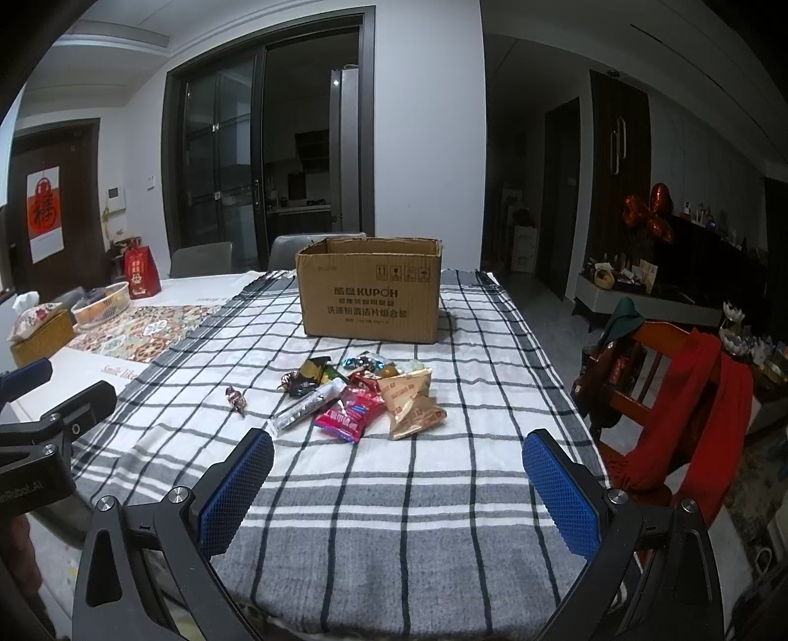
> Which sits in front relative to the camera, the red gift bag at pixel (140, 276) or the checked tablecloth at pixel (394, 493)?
The checked tablecloth, it seems.
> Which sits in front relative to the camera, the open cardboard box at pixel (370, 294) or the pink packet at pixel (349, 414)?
The pink packet, it seems.
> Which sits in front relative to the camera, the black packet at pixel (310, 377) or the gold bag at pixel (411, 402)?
The gold bag, it seems.
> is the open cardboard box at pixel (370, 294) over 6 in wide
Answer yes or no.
yes
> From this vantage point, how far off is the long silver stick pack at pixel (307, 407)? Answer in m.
0.339 m or so.
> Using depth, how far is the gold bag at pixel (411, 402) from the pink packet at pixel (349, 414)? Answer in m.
Somewhere around 0.069 m.
